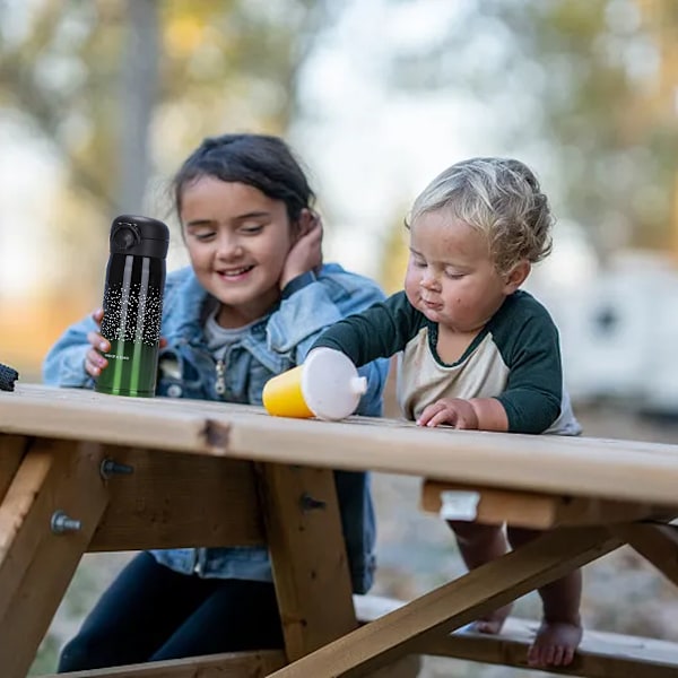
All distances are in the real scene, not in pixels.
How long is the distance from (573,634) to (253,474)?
717mm

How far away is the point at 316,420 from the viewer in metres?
3.16

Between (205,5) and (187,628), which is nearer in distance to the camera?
(187,628)

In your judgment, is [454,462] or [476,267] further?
[476,267]

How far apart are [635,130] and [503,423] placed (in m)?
33.4

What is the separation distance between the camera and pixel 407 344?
4132mm

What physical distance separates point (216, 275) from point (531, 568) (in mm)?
1479

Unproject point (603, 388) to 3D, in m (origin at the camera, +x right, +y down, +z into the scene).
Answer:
(2.80, 0.52, 25.33)

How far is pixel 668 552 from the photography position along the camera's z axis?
12.1ft

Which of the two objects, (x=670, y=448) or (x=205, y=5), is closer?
(x=670, y=448)

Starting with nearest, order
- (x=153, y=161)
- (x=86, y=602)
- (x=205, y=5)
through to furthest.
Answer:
(x=86, y=602) < (x=153, y=161) < (x=205, y=5)

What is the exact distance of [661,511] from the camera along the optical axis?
137 inches

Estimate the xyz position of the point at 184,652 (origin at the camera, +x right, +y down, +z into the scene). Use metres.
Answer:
(-0.30, 0.61, 4.69)

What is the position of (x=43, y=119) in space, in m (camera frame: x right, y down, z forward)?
(-2.87, -2.13, 23.26)

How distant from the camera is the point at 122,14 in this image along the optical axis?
69.6ft

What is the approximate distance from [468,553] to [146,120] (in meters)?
13.2

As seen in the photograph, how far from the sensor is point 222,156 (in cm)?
488

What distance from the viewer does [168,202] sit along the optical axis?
524 centimetres

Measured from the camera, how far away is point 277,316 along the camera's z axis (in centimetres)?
467

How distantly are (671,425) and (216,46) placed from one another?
19.5ft

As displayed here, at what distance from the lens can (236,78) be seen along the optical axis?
2575 centimetres

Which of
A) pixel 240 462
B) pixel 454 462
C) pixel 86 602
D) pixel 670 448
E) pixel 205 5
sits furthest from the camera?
pixel 205 5

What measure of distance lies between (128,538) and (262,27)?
67.5 ft
